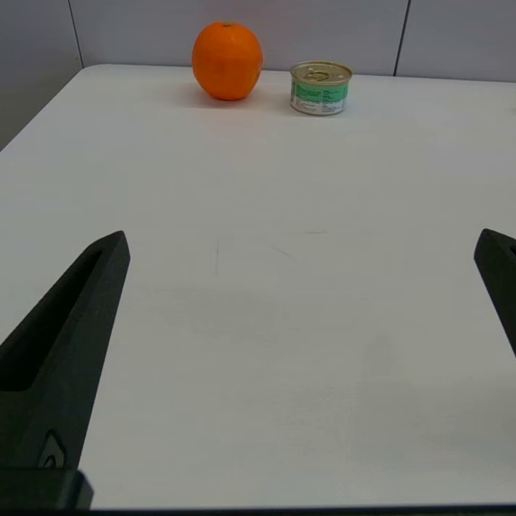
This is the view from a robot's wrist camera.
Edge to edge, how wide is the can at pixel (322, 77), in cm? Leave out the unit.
5.9
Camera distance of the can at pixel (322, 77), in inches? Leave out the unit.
18.8
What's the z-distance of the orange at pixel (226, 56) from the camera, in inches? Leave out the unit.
18.3
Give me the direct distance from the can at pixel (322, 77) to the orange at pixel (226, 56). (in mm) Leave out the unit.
100
